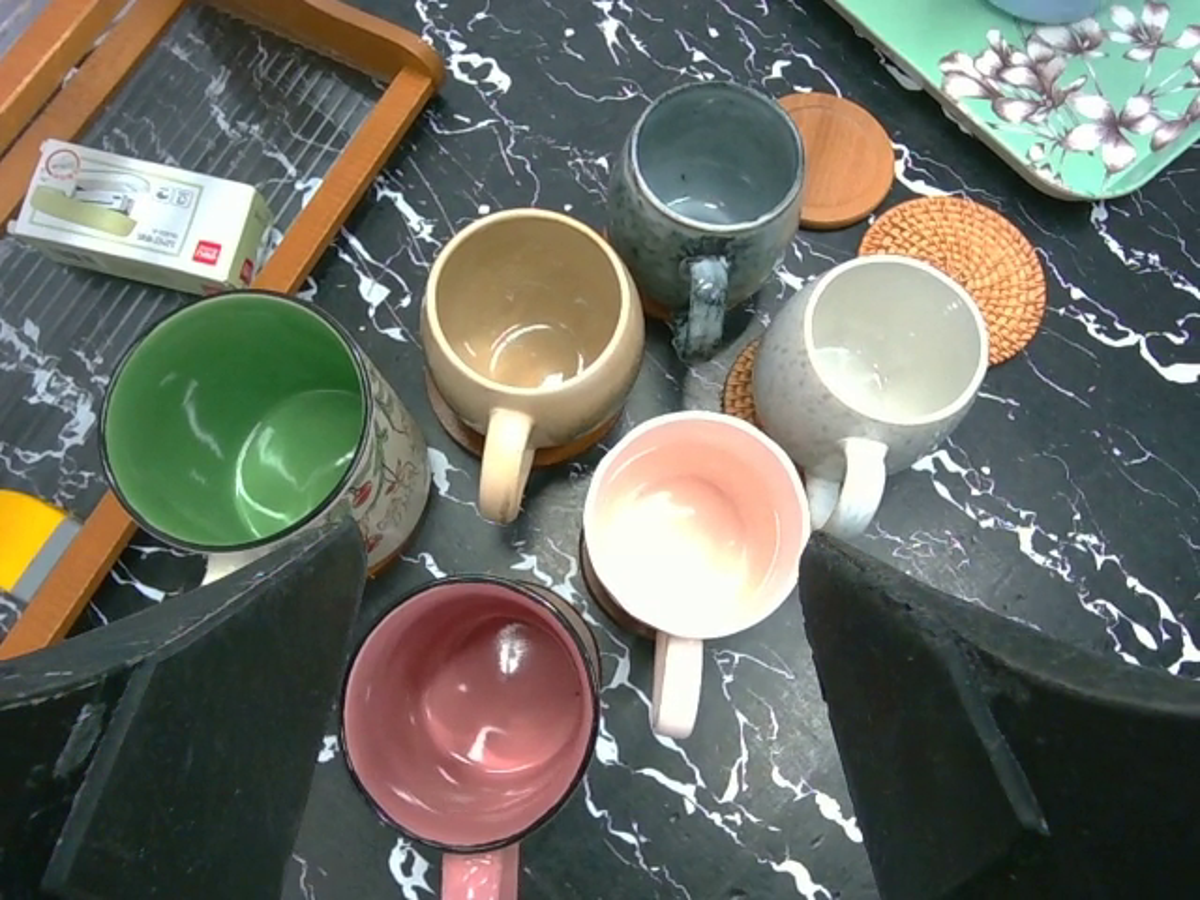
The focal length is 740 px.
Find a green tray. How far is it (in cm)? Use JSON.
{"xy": [1084, 104], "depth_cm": 44.1}
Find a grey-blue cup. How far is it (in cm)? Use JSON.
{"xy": [709, 164], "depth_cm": 39.3}
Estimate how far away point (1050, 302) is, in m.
0.41
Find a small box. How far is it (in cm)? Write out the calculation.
Pixel: (152, 224)
Opposite edges: (128, 276), (154, 163)
Span in pixels = √((154 − 128)² + (276 − 163)²) = 116 px
Actual span ≈ 6.1 cm
Distance = focal length × actual span / span in pixels = 740 × 6.1 / 116 = 38.9 cm
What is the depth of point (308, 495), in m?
0.37
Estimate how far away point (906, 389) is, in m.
0.35
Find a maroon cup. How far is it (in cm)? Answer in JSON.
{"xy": [473, 683], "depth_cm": 35.3}
